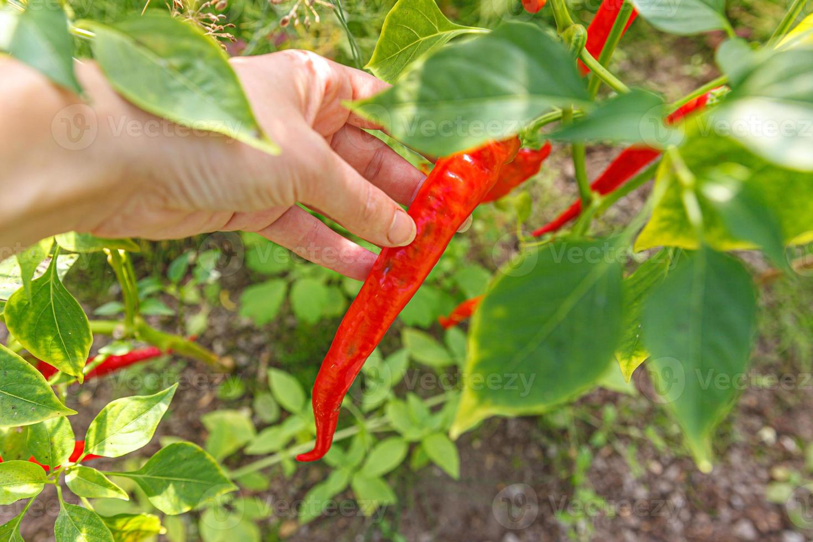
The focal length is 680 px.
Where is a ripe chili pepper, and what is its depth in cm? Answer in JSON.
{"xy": [401, 274], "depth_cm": 28.5}
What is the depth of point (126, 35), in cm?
18.4
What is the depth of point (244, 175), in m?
0.227
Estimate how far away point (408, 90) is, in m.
0.182
